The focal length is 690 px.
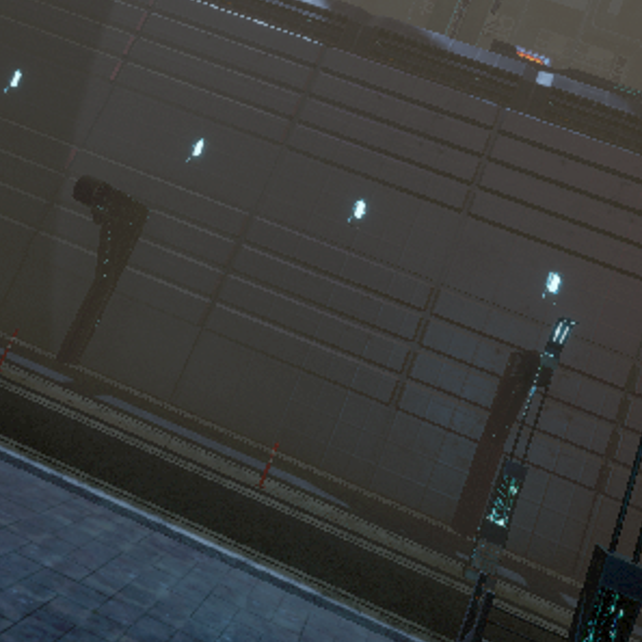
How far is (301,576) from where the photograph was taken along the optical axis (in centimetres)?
1166

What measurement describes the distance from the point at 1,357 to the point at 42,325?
3.64 m

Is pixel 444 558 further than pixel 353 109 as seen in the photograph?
No

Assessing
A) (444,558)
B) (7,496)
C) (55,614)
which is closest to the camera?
(55,614)

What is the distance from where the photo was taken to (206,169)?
21.5 meters

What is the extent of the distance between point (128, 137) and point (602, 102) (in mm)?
15175

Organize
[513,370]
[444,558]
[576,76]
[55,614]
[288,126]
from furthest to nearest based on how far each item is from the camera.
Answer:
1. [576,76]
2. [288,126]
3. [513,370]
4. [444,558]
5. [55,614]

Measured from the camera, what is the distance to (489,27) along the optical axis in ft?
107

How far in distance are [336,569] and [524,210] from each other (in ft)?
39.1

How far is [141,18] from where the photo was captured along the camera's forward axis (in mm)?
21897

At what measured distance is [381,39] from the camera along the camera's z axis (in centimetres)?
2141

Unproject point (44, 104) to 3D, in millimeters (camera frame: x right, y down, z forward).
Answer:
(-8927, -7144, 22327)

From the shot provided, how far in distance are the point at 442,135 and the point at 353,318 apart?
6.21 meters

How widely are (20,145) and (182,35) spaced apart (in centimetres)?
617

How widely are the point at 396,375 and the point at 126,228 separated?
886 cm

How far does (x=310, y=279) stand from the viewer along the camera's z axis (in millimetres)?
20714

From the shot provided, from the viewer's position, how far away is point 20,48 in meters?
22.4

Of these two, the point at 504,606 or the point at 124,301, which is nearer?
the point at 504,606

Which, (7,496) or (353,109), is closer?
(7,496)

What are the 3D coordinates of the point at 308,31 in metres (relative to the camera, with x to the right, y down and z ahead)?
(-0.44, -9.79, 21.97)

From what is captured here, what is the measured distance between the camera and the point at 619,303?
1977 cm

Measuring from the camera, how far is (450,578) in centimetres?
1501

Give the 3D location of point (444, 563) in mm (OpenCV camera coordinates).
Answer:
(2719, 4967, 15923)
